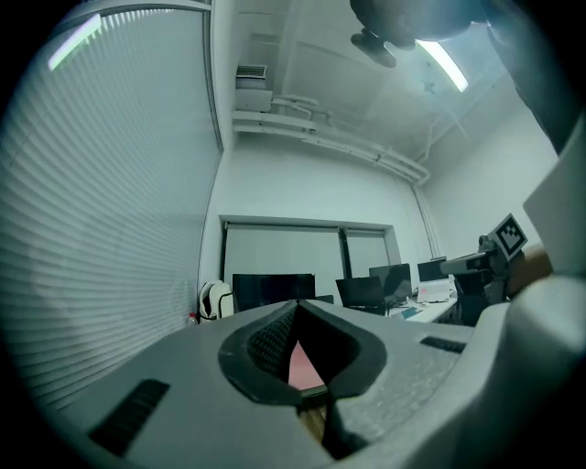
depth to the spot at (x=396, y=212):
1.9 metres.
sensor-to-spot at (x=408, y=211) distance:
2.0 metres.
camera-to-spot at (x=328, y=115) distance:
1.5 metres.
